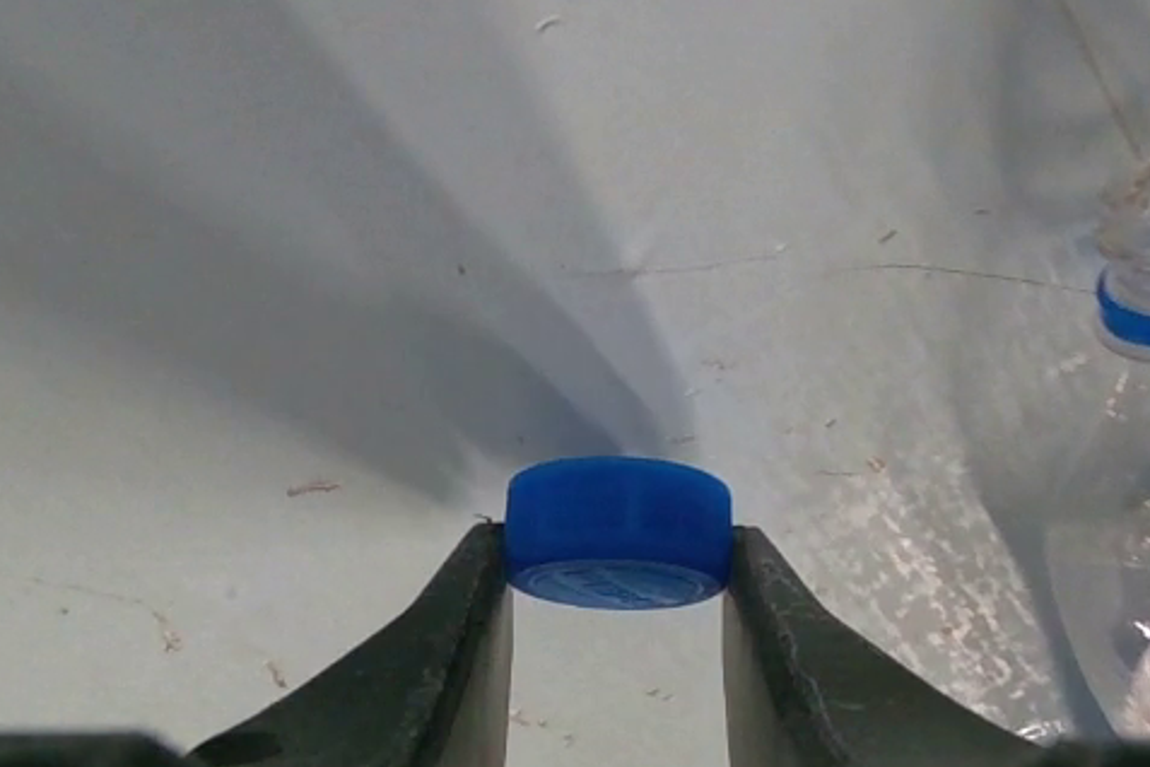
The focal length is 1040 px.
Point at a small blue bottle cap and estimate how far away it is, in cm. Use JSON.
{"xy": [618, 536], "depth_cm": 12.6}
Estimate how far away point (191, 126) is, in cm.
12.3
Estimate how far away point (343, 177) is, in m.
0.13
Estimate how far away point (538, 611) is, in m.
0.17
